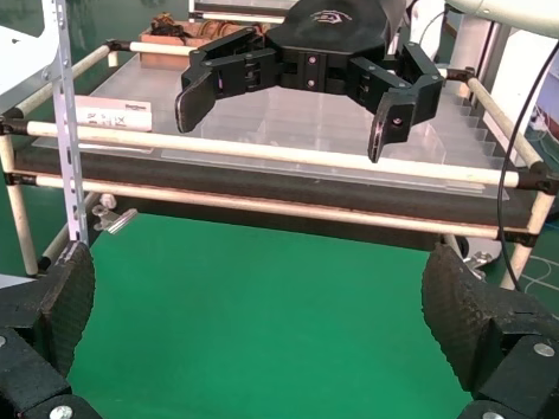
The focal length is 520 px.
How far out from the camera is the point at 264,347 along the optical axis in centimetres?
60.5

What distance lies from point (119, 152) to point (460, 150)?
28.50 inches

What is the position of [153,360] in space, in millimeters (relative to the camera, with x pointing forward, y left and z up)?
(568, 143, -172)

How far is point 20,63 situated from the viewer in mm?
601

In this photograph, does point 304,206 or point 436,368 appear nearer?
point 436,368

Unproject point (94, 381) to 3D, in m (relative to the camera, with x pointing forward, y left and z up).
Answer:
(0.533, 0.200, -0.186)

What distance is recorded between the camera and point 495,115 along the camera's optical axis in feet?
4.030

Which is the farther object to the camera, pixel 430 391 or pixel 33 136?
pixel 33 136

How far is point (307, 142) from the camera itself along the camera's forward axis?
1115 millimetres

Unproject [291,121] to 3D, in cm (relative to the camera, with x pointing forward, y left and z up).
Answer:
(121.0, -2.6, 20.3)

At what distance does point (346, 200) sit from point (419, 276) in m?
0.272

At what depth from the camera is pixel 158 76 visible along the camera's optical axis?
1.400 metres

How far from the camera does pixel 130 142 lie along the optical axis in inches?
38.99

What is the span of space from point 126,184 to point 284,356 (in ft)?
1.850

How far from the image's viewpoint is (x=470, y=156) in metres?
1.120

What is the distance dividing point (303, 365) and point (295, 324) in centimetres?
6.4

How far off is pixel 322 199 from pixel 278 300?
0.353 metres

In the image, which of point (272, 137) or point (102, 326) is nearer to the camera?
point (102, 326)

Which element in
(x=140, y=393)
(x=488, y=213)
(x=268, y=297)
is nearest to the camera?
(x=140, y=393)

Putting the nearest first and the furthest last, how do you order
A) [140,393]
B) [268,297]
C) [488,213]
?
[140,393], [268,297], [488,213]

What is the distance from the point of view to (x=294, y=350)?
606 millimetres

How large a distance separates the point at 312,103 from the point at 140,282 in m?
0.789

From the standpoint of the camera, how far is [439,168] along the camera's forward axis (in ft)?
3.074
